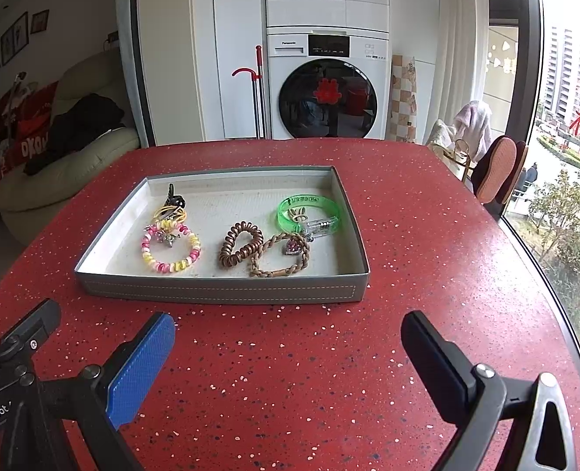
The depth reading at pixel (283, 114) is 1.27 m.
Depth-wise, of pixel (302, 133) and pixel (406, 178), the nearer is pixel (406, 178).
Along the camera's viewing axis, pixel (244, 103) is 1.27 m out.
